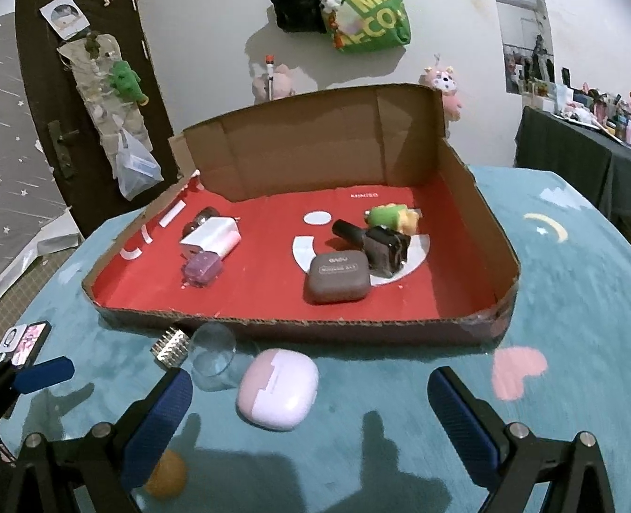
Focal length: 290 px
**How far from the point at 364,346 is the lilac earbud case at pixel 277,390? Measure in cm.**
around 6.9 centimeters

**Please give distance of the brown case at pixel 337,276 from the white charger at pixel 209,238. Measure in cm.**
around 15.9 centimeters

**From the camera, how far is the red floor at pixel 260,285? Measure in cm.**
around 25.5 centimeters

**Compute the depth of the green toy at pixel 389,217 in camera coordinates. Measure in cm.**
around 25.1 centimeters

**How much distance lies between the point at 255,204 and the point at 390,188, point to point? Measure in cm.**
around 19.1 centimeters

